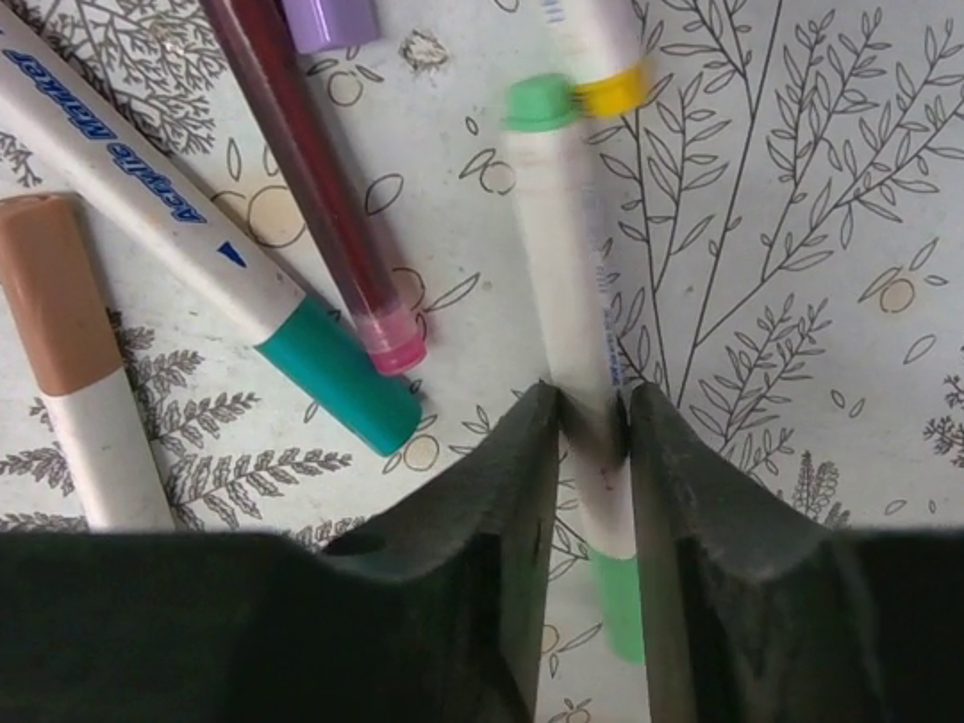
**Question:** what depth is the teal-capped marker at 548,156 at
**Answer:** approximately 123 millimeters

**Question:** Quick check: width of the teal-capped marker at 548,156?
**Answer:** approximately 13 millimeters

